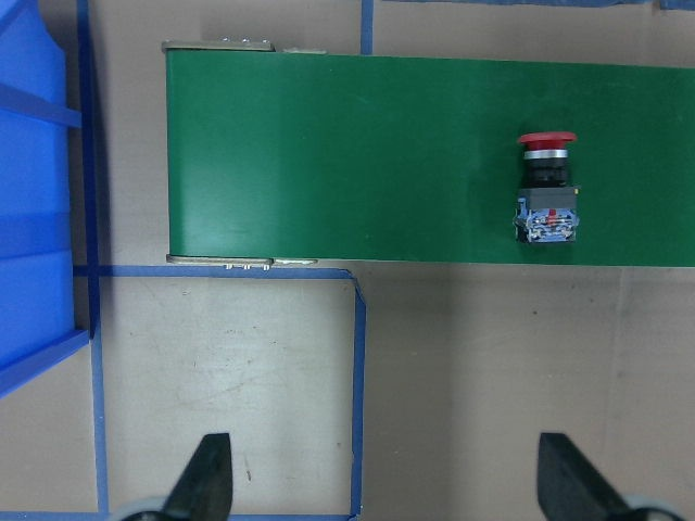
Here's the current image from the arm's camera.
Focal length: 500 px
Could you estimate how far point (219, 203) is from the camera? I'd estimate 37.8 centimetres.
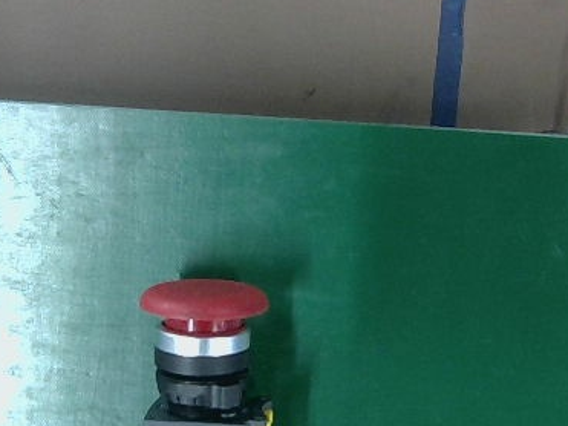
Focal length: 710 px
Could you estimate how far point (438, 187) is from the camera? I'd estimate 22.8 centimetres.
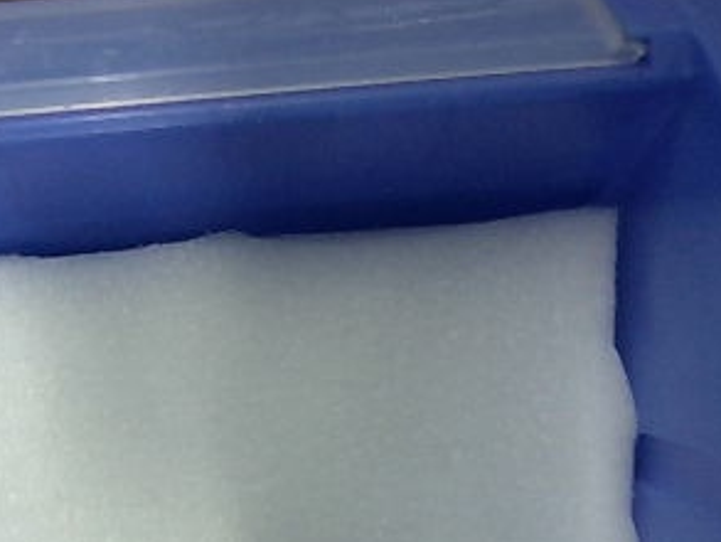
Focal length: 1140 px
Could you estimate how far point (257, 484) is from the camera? I'd estimate 25.3 centimetres.
